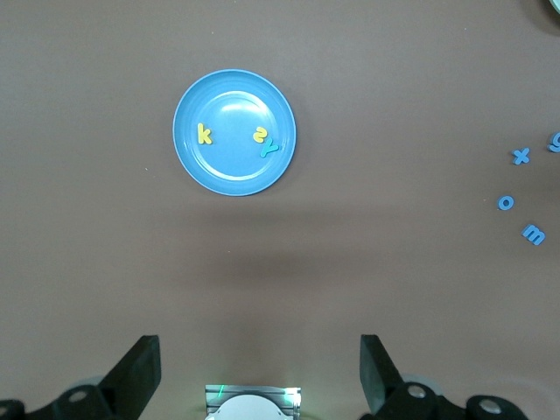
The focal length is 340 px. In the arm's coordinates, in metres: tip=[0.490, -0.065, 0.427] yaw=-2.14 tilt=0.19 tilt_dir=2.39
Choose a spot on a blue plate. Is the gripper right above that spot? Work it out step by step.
Blue plate: pixel (234, 122)
Where the gripper would land: (285, 180)
Gap right in the picture ≈ -0.081 m
Gap up in the picture ≈ 0.098 m
Picture right, in the arm's axes = (cos(yaw), sin(yaw)) = (cos(-2.14), sin(-2.14)) = (-0.539, -0.842)
Picture up, in the arm's axes = (-sin(yaw), cos(yaw)) = (0.842, -0.539)
Move = gap right × picture right + gap up × picture up = -0.081 × (-0.539, -0.842) + 0.098 × (0.842, -0.539) = (0.126, 0.015) m
Target = tip + move = (0.490, -0.065) + (0.126, 0.015) = (0.616, -0.050) m
Distance to move = √(0.126² + 0.015²) = 0.127 m
Lined up (within 0.02 m)? 0.127 ≥ 0.02, so no
